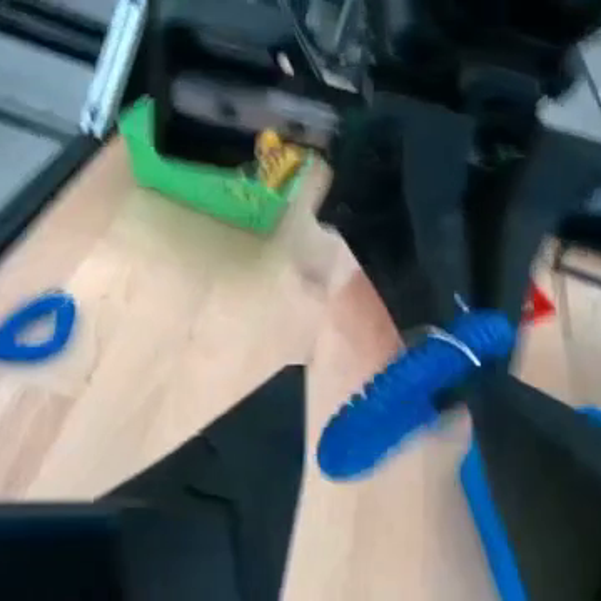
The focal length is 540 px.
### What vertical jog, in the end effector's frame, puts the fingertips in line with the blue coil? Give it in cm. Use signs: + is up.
-0.4

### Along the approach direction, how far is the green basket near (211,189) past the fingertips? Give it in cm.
37.2

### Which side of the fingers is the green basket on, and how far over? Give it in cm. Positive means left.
12.7

